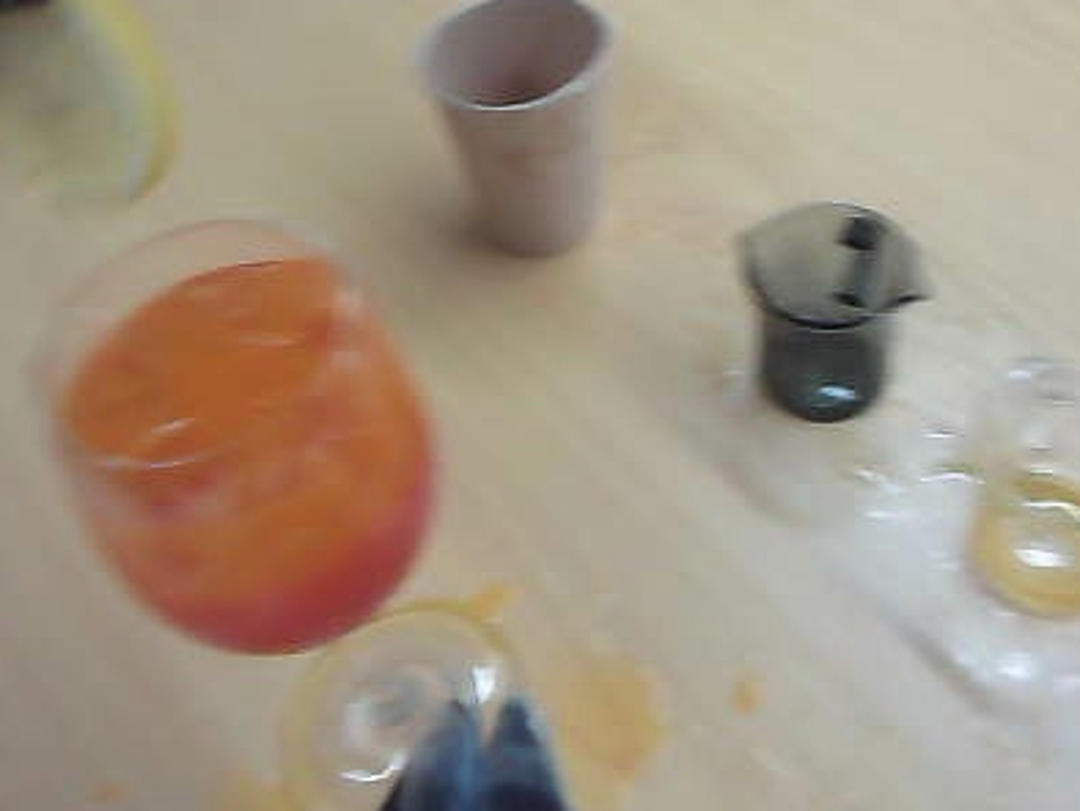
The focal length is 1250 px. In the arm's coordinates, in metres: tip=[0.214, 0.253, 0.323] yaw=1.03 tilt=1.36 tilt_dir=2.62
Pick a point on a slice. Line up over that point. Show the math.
Slice: at (53, 83)
Going straight down, the gripper lands: below the image
Offset right in the image ≈ -0.105 m
Offset up in the image ≈ 0.150 m
Image right, in the arm's axes = (cos(yaw), sin(yaw)) = (cos(1.03), sin(1.03)) = (0.515, 0.857)
Image up, in the arm's axes = (-sin(yaw), cos(yaw)) = (-0.857, 0.515)
Move = offset right × image right + offset up × image up = -0.105 × (0.515, 0.857) + 0.150 × (-0.857, 0.515) = (-0.183, -0.013) m
Goal = tip + move = (0.214, 0.253) + (-0.183, -0.013) = (0.031, 0.240) m
Distance to move = √((-0.183)² + (-0.013)²) = 0.183 m
Lined up before the move (within 0.02 m)? 0.183 ≥ 0.02, so no
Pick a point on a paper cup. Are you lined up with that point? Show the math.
Paper cup: at (518, 122)
Going straight down, the gripper lands: below the image
Offset right in the image ≈ -0.048 m
Offset up in the image ≈ 0.325 m
Image right, in the arm's axes = (cos(yaw), sin(yaw)) = (cos(1.03), sin(1.03)) = (0.515, 0.857)
Image up, in the arm's axes = (-sin(yaw), cos(yaw)) = (-0.857, 0.515)
Move = offset right × image right + offset up × image up = -0.048 × (0.515, 0.857) + 0.325 × (-0.857, 0.515) = (-0.303, 0.126) m
Goal = tip + move = (0.214, 0.253) + (-0.303, 0.126) = (-0.089, 0.379) m
Distance to move = √((-0.303)² + 0.126²) = 0.328 m
Lined up (within 0.02 m)? 0.328 ≥ 0.02, so no
